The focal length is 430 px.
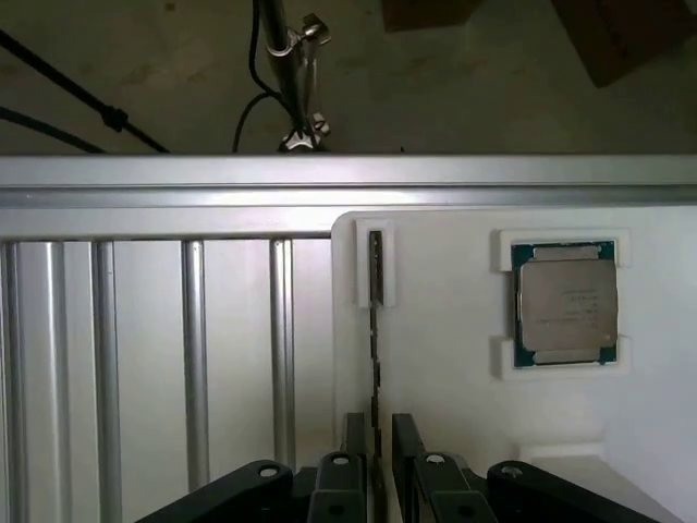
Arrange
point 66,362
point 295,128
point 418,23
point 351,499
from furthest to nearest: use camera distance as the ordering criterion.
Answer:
point 418,23 → point 295,128 → point 66,362 → point 351,499

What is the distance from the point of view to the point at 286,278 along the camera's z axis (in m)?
0.195

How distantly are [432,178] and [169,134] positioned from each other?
0.974 meters

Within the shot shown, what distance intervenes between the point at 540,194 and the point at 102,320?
210 millimetres

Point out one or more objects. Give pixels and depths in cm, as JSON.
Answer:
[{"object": "ram", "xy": [376, 327], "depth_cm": 18.7}, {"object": "square silver processor chip", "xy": [566, 303], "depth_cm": 17.9}, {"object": "white fixture", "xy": [447, 360], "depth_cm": 19.0}]

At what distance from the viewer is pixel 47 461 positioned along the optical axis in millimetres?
189

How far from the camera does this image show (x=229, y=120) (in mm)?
1016

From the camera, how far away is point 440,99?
1044 mm

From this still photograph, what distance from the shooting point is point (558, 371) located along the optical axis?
0.185m

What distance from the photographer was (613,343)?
0.594 ft

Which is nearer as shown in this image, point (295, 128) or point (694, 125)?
point (295, 128)

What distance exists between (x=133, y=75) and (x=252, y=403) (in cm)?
107.2

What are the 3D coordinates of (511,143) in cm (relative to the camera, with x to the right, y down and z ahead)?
(40.3, -30.3, 105.0)

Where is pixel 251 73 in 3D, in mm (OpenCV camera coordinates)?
(-231, -462, 1021)

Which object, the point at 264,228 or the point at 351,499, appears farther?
the point at 264,228

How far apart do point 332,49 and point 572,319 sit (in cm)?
102.4

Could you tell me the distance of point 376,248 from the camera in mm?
167

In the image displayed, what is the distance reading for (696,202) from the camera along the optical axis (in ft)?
0.668
